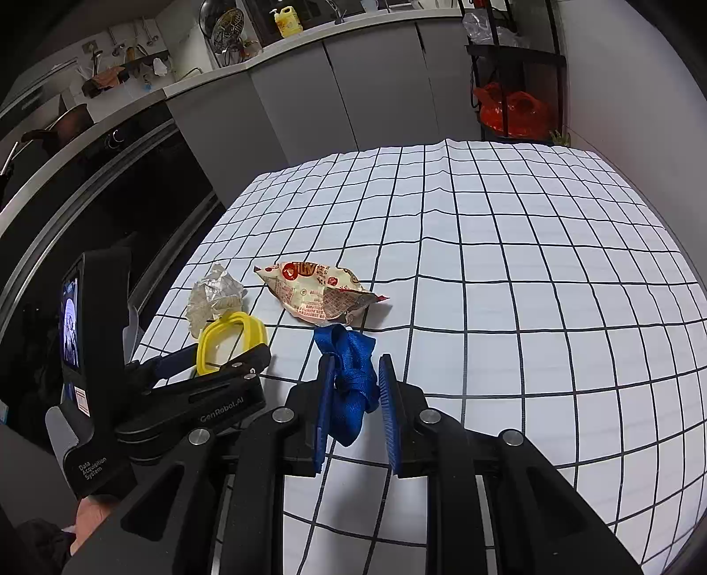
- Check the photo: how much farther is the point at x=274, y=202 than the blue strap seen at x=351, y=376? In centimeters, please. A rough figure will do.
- 27 centimeters
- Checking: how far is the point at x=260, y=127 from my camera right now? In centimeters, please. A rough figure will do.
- 93 centimeters
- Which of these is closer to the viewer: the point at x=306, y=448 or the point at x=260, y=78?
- the point at x=306, y=448
